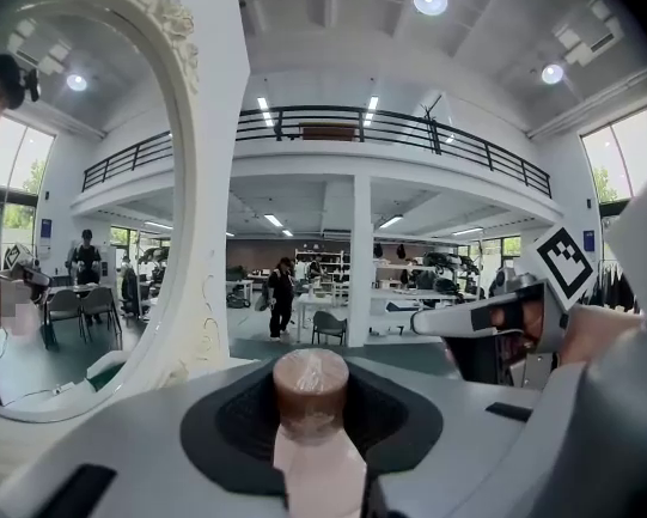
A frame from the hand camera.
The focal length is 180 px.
(1) What's the range from the camera to pixel (358, 194)?
Solution: 2.25 m
(2) Is it pixel (275, 200) or pixel (382, 320) that's closer to the camera?
Solution: pixel (382, 320)
(3) Ranking the railed mezzanine at (374, 121) and pixel (194, 253) by distance from the camera, which comes out farther?
Solution: the railed mezzanine at (374, 121)
(4) What distance is pixel (251, 200) from the camera at?
Solution: 3.59 m
(5) Could you tell me how far apart pixel (275, 200) and the railed mezzanine at (374, 121) really are?
Solution: 2.33 m
(6) What's the distance to pixel (286, 139) from the camera position?
Solution: 2.50 m
(7) How far away does pixel (325, 305) sit from the point where this was shot?
Solution: 2.91 m
